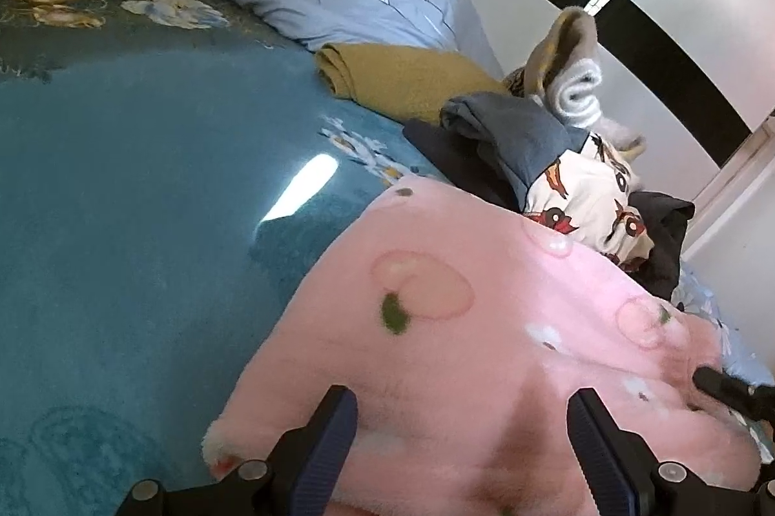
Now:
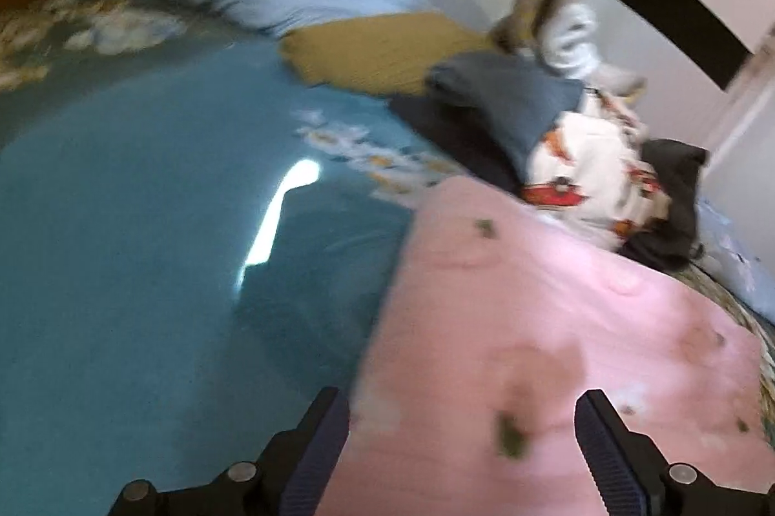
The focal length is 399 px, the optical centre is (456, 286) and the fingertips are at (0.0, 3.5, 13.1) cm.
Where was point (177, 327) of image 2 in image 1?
[194, 251]
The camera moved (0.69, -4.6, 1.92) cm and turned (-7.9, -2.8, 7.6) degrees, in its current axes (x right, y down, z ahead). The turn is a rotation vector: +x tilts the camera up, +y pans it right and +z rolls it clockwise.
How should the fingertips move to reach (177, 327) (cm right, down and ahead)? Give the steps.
In image 1: (194, 251)
Lens distortion: too large to triangulate
Depth ≈ 16.1 cm
Right of the camera ≈ -13.8 cm
Down from the camera ≈ 2.0 cm
From the fingertips = (right, down, depth) - fingertips = (-13.8, 2.0, 16.1) - (0.0, 3.5, 13.1) = (-13.8, -1.5, 3.0) cm
Between the fingers? no
